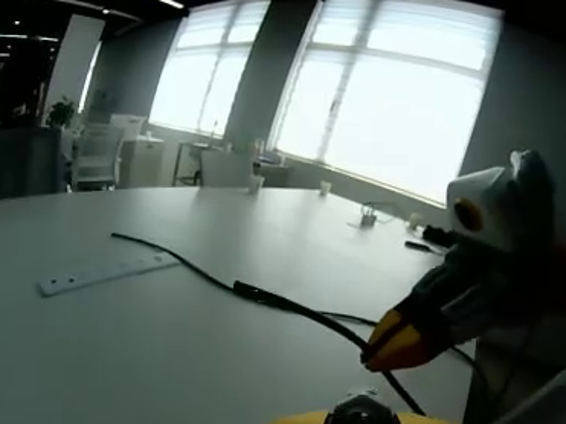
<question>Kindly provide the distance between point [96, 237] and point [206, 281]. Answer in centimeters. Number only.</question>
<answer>30.5</answer>
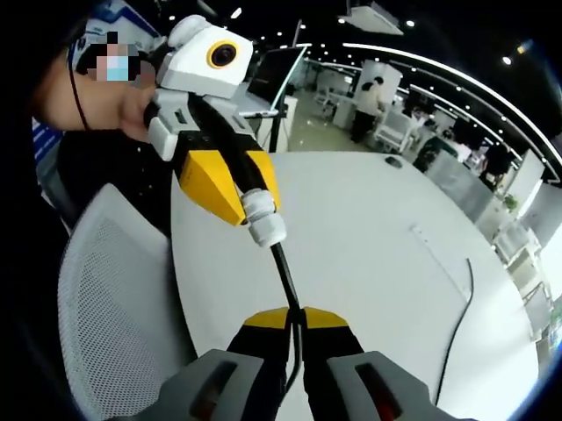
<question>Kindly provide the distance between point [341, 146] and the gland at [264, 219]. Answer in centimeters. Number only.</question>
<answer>302.2</answer>
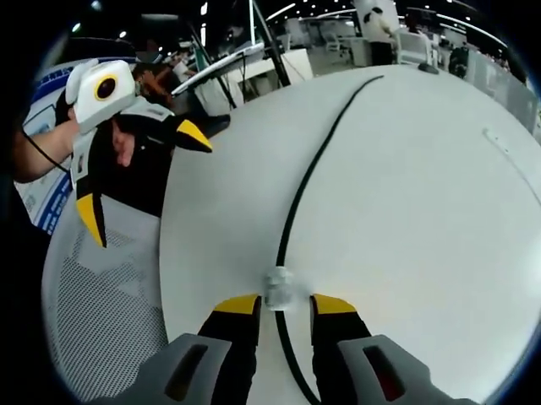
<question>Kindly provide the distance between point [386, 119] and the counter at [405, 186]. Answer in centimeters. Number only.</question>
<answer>13.9</answer>
